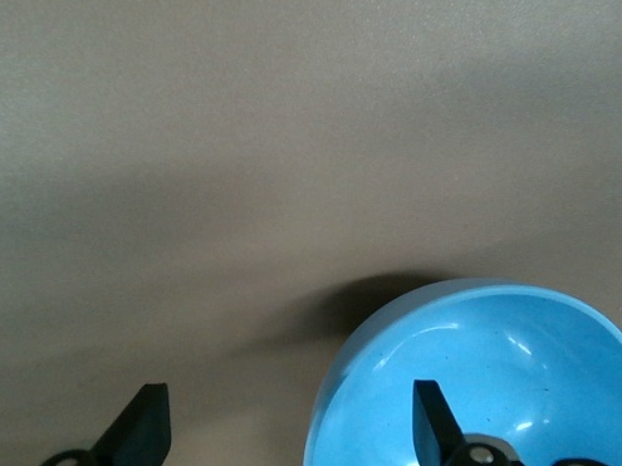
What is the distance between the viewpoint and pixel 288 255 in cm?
20.8

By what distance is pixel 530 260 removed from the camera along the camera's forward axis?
222 mm

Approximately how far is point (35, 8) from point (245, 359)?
16.1 cm

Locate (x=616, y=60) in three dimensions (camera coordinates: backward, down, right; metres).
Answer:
(-0.203, -0.074, 0.132)

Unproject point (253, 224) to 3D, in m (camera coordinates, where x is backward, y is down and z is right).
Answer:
(-0.203, -0.004, -0.024)

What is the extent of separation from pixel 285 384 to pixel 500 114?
0.152 meters

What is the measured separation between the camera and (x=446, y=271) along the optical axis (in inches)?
8.60

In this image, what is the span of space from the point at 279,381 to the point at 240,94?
126mm

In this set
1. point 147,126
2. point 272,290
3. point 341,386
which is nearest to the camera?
point 341,386

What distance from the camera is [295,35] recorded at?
0.614 feet

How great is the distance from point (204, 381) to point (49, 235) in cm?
8.9

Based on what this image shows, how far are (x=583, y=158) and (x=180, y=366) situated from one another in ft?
0.658

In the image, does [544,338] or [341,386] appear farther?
[544,338]

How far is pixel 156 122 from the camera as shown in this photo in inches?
7.47

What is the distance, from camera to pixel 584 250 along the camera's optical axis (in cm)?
22.4

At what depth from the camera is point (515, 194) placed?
0.213 m

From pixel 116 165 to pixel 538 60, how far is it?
179 millimetres

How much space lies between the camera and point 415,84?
0.645 feet

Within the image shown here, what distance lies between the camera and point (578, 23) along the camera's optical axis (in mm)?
197

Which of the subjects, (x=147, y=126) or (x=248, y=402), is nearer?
(x=147, y=126)

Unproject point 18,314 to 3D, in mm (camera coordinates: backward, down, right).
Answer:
(-202, 33, -120)

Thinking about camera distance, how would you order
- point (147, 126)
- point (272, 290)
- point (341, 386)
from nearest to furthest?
point (341, 386)
point (147, 126)
point (272, 290)
